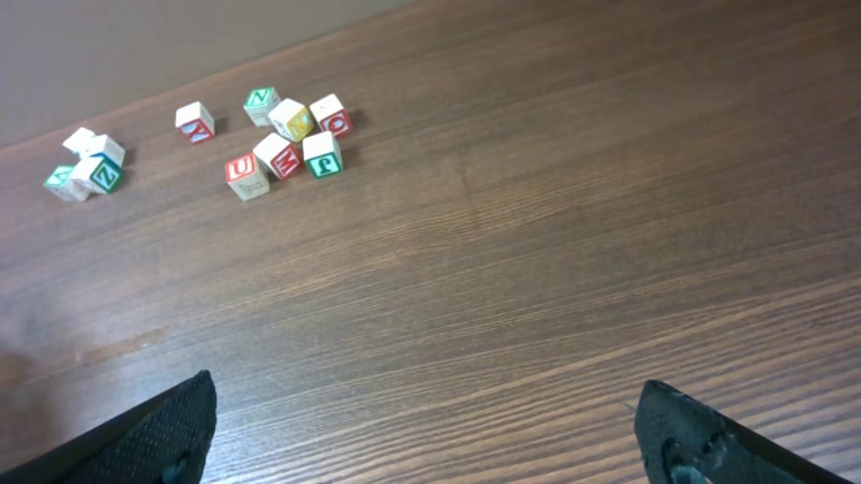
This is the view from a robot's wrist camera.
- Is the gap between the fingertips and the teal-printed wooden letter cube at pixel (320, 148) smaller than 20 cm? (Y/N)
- N
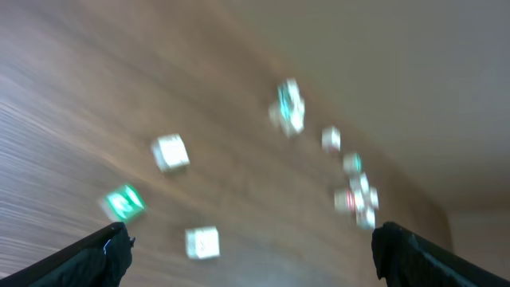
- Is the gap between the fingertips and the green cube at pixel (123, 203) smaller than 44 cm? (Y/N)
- Y
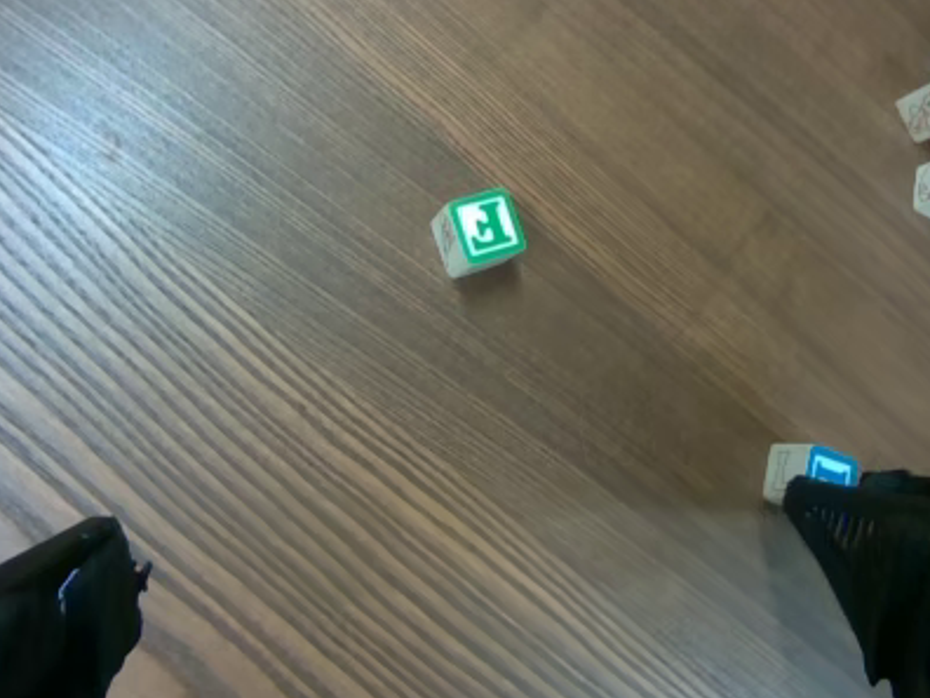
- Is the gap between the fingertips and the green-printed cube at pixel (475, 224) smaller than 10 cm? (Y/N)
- N
